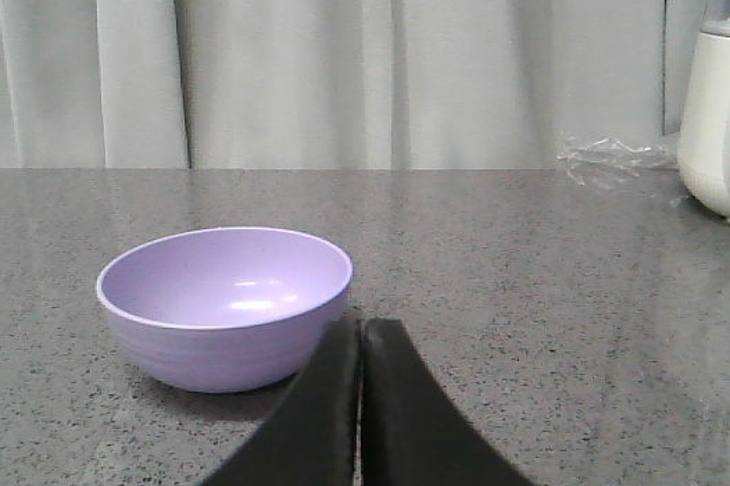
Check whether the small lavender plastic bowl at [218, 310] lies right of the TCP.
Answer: No
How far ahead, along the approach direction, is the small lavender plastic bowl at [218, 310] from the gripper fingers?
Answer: 262 millimetres
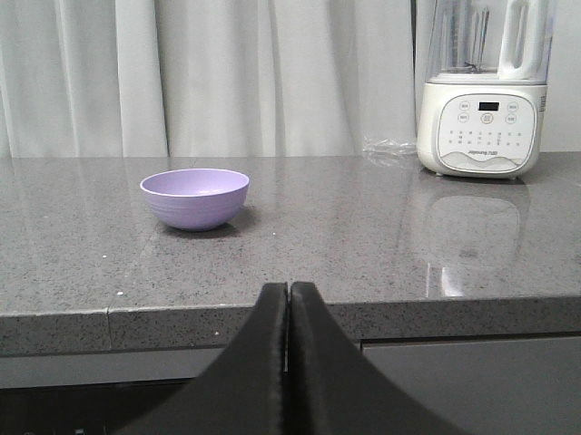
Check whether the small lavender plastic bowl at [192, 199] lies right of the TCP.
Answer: No
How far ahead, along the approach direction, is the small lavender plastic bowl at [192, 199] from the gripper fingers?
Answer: 376 millimetres
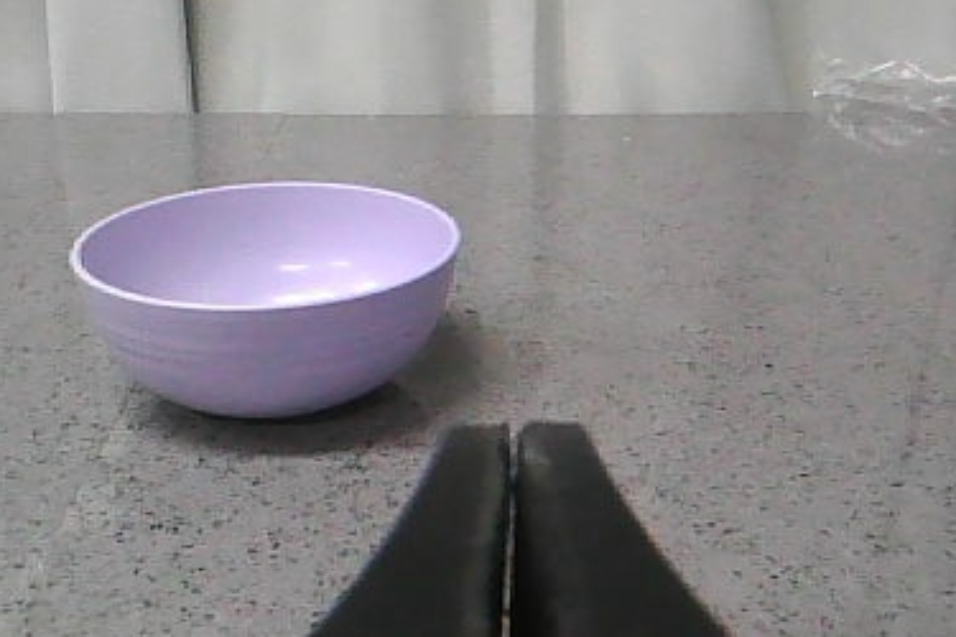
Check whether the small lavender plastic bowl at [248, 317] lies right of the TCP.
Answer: No
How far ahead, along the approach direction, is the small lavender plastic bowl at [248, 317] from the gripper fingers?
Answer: 247 millimetres
